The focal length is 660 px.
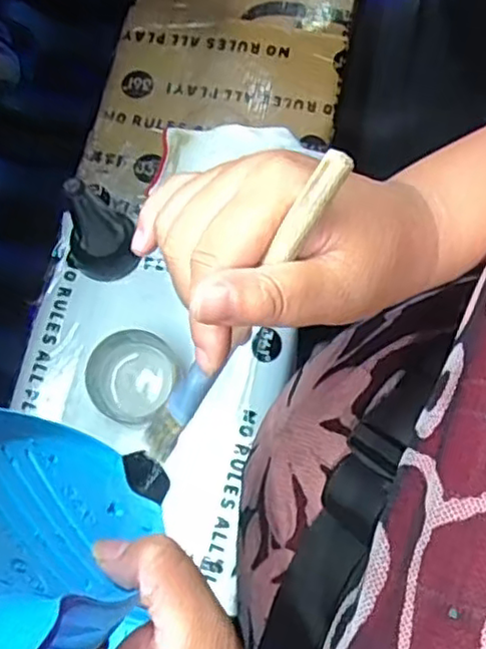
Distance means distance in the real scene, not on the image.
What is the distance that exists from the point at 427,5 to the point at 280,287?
30.28 inches

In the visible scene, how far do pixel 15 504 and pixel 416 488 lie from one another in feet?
0.46

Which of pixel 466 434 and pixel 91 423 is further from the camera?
pixel 91 423

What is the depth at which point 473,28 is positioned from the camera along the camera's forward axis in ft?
2.44

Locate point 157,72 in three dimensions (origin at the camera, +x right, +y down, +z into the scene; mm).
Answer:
(-93, -274, 720)

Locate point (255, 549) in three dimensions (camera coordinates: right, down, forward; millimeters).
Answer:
(7, 125, 366)

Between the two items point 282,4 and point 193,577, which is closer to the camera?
point 193,577

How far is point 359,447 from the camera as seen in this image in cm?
31.2

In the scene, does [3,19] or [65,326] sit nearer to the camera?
[65,326]

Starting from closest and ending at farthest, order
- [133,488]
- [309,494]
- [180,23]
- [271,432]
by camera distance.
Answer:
[133,488], [309,494], [271,432], [180,23]

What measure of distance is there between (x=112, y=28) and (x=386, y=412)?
72.8 centimetres

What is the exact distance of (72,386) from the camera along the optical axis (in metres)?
0.63

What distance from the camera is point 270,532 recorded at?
0.35m

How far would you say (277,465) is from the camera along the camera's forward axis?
0.37m

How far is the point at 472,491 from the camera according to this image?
0.664ft

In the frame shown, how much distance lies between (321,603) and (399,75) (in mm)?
660

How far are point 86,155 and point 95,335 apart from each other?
19.8 centimetres

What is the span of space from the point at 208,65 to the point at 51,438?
0.56 metres

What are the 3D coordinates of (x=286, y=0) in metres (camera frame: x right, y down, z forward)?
(0.049, -0.369, 0.753)

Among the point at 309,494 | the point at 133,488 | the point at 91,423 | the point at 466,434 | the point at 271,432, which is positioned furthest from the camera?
the point at 91,423

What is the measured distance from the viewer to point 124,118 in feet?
2.33

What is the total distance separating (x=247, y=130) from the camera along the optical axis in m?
0.69

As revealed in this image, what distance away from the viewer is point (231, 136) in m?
0.69
